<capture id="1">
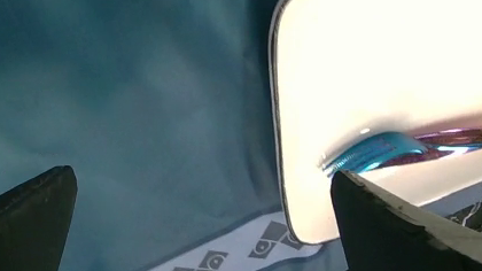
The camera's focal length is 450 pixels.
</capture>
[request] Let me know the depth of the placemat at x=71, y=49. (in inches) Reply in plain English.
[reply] Somewhere near 7 in.
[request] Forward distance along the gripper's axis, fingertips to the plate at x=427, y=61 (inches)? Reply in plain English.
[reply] 4 in.
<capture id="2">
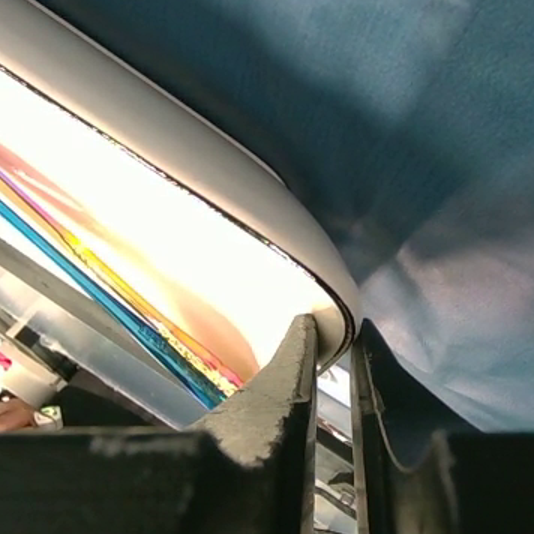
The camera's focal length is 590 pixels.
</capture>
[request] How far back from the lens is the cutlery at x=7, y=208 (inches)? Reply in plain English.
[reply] Estimated at 8 in.
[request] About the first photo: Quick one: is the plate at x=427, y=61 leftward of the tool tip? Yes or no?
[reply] no
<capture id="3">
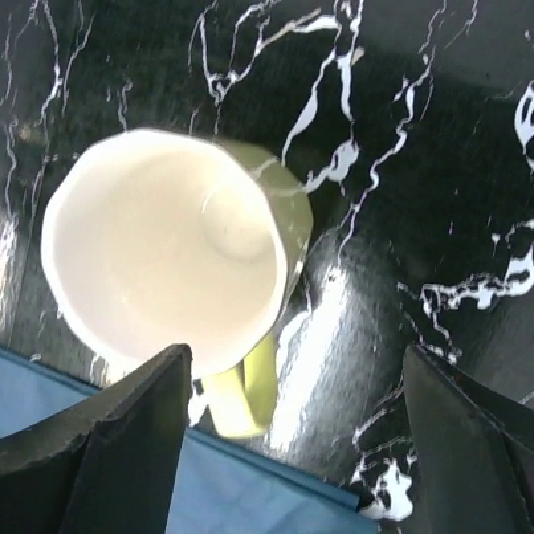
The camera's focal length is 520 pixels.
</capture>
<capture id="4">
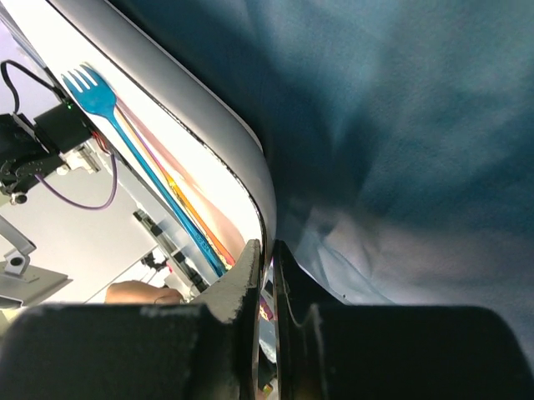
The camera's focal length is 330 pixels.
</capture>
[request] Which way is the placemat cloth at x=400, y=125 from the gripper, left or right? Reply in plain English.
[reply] Going by the photo, right.
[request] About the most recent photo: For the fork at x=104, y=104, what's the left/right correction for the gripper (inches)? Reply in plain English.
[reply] Should be 4 in left.
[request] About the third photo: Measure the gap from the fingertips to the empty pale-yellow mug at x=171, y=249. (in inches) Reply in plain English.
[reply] 4 in, roughly.
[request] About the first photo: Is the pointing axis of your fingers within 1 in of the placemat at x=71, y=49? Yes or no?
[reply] no
